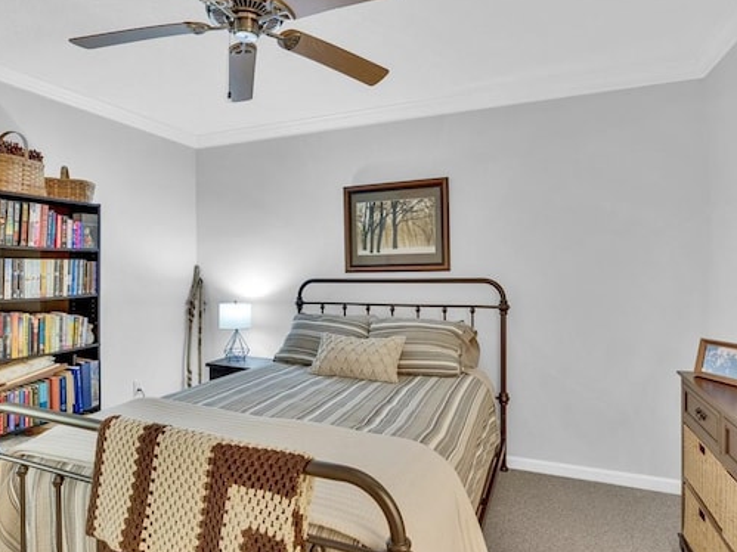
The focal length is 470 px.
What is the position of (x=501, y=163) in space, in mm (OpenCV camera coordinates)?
(907, -774, 3247)

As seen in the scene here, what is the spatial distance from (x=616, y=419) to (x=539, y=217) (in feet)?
4.48

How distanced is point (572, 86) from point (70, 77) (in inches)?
125

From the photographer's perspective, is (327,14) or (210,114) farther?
(210,114)

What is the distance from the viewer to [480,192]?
3.30 metres

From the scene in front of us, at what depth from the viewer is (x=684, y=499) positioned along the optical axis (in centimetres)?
219

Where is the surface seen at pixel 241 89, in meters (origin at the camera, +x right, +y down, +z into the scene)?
(-0.53, -0.78, 1.96)

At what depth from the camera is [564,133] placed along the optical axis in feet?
10.2

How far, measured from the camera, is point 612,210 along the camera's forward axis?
2996 mm

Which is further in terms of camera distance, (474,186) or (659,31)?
(474,186)

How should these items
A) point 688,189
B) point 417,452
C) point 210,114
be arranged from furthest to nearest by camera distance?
point 210,114
point 688,189
point 417,452

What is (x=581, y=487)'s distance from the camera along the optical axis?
2977 millimetres

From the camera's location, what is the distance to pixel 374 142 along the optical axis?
11.9 feet

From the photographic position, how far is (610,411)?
303 centimetres

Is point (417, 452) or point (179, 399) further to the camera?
point (179, 399)

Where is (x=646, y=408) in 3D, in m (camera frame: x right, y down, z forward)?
(1.70, 0.81, 2.96)

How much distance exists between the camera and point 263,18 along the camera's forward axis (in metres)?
1.59

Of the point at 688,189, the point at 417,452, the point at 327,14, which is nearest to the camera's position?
the point at 417,452

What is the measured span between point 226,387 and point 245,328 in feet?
4.68

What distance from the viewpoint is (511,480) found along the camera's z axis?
308cm

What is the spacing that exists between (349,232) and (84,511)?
8.34ft

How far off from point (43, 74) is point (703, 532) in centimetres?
415

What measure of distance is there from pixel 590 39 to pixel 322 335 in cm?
234
